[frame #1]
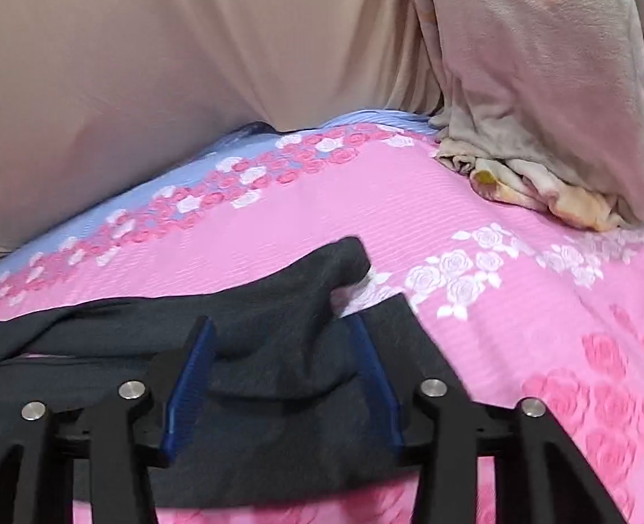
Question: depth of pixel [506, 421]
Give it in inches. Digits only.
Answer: 3.0

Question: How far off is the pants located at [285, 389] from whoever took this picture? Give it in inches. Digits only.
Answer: 6.9

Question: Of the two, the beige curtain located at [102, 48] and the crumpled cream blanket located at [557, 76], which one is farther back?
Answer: beige curtain

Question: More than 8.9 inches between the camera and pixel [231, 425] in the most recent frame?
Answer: No.

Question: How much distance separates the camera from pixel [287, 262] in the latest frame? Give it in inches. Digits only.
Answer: 10.8

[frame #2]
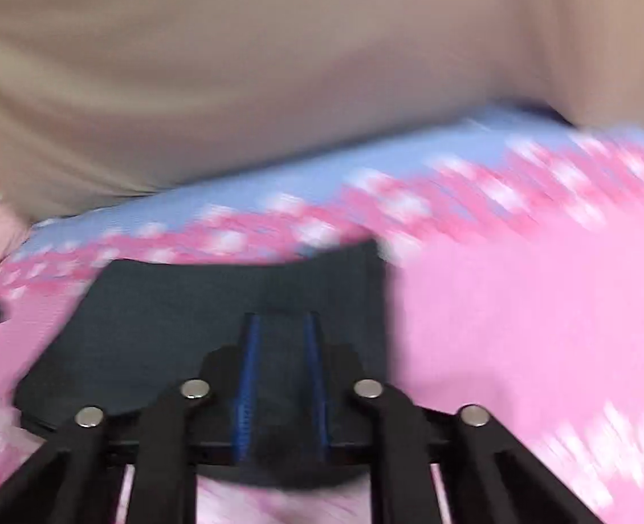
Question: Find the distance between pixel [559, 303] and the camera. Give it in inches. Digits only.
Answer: 7.7

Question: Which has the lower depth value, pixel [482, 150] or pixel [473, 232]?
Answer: pixel [473, 232]

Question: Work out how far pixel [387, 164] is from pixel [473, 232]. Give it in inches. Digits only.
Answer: 5.0

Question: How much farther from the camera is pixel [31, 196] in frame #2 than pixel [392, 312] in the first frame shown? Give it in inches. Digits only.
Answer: 11.0

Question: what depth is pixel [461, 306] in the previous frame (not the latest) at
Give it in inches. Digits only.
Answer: 8.2

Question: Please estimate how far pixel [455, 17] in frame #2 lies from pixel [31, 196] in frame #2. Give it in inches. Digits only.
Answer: 28.6

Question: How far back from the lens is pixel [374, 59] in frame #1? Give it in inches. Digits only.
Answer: 16.7

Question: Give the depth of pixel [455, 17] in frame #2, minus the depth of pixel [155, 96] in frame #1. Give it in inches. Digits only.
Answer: -6.5

